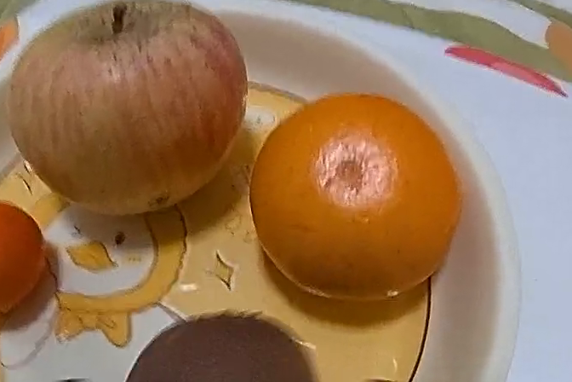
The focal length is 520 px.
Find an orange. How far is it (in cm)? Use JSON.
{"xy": [355, 195], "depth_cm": 12.3}
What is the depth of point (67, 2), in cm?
25.8
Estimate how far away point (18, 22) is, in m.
0.249
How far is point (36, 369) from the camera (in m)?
0.156
